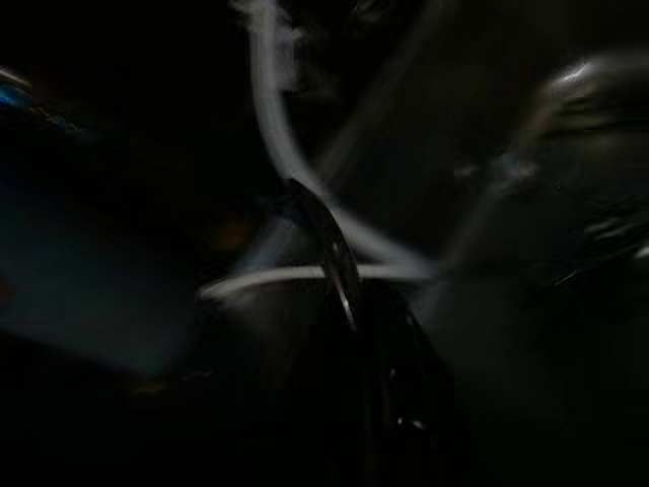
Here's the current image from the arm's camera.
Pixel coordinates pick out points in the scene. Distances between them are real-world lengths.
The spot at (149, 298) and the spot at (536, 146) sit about 45.3 cm from each other.
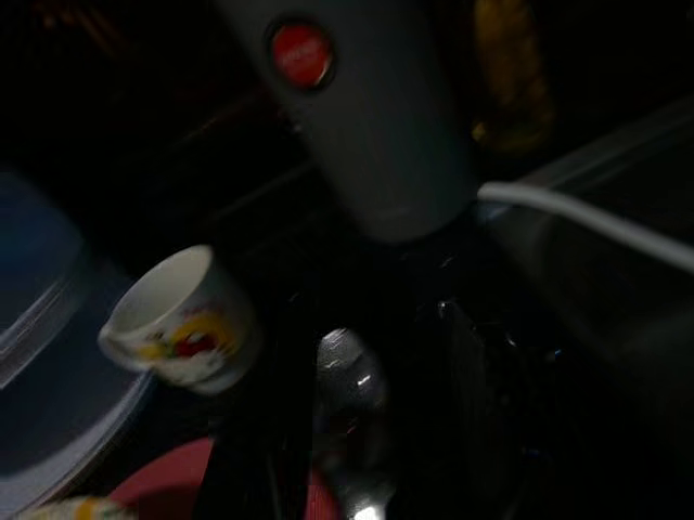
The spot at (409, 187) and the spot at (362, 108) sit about 7.0 cm from each other.
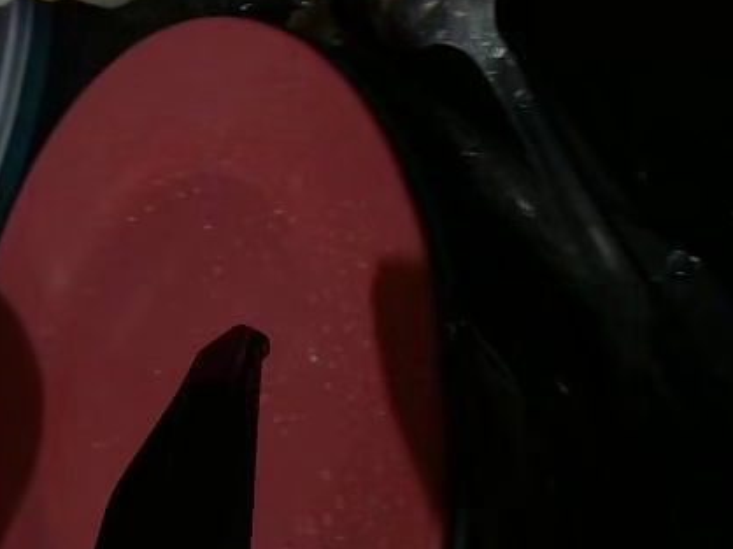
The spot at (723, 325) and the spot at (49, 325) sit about 21.7 cm from each other.
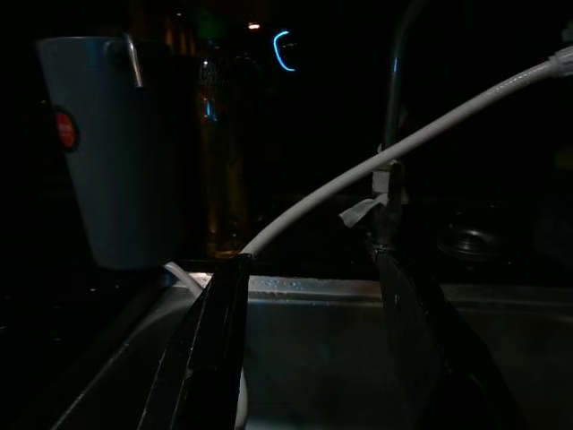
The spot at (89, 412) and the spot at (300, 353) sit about 20.6 cm from each other.
